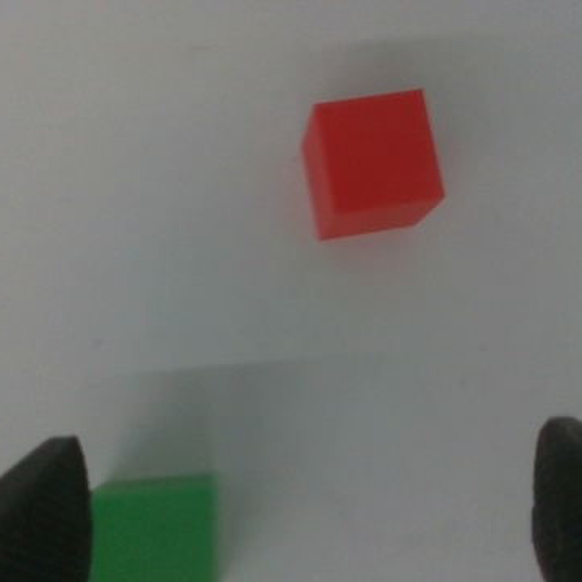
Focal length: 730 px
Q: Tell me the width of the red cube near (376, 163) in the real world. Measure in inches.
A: Maybe 2.4 in.
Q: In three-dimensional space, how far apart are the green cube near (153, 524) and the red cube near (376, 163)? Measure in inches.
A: That's roughly 6.6 in.
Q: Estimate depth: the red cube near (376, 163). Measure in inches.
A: About 12.1 in from the camera.
